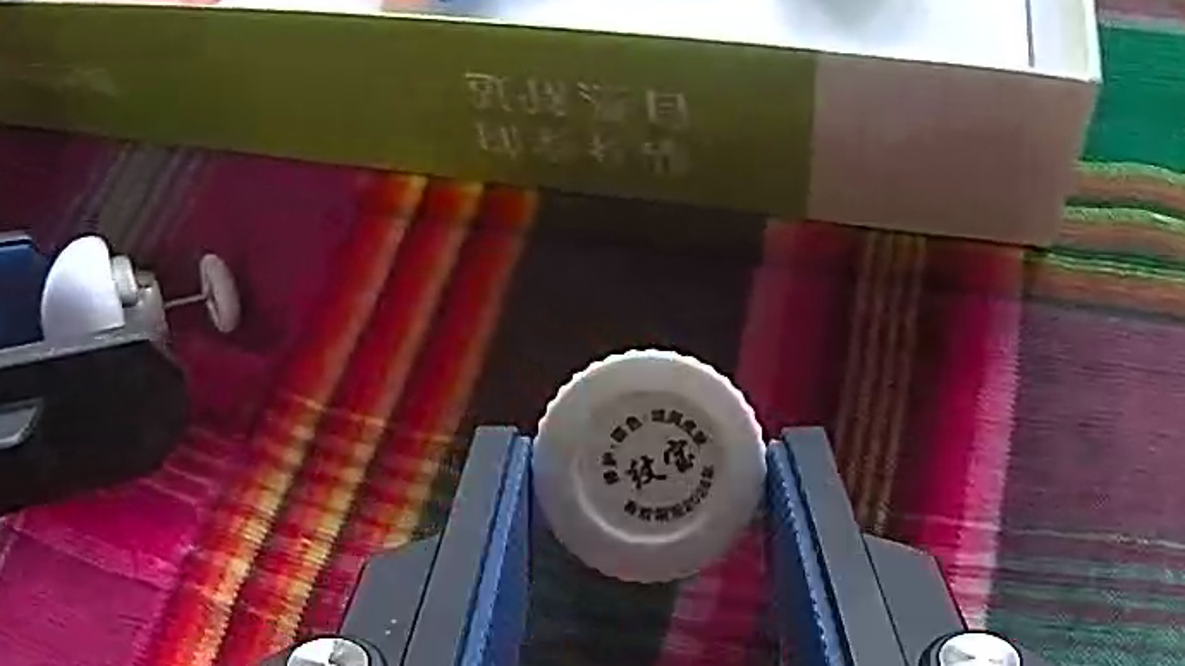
Input: The white round knob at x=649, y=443 narrower than 4 cm? Format: JSON
Output: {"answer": true}
Input: Could you work out how the white round knob at x=649, y=443 must move to reach the green box at x=678, y=47, in terms of the camera's left/right, up/down and forward/back? (Unit: centimetres) Count right and down and forward as positive. Format: JSON
Output: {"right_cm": 0.4, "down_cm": -4.7, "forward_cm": 2.2}
